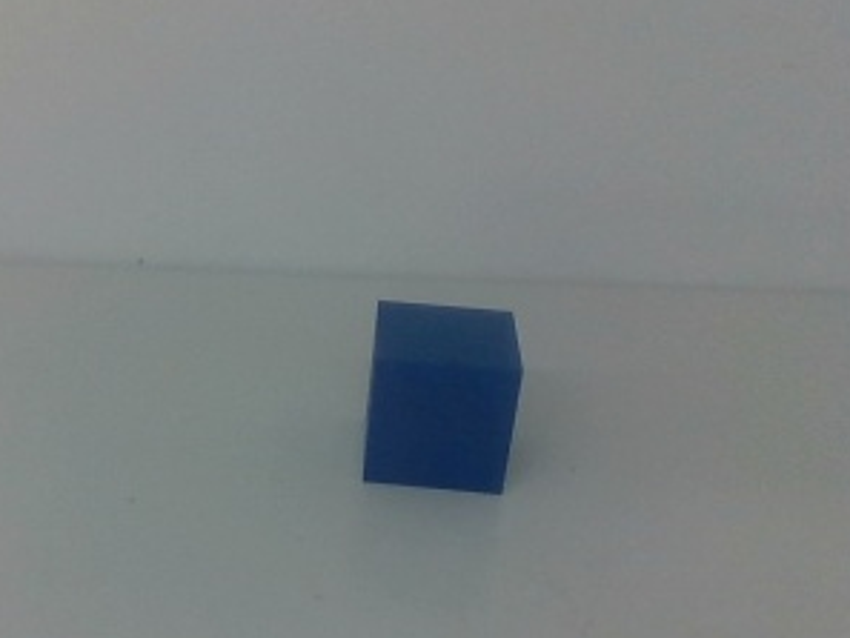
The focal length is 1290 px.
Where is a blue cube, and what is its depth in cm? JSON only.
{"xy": [447, 356], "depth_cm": 44.3}
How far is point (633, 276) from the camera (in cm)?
64.0
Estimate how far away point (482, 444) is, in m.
0.455
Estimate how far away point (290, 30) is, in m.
0.583
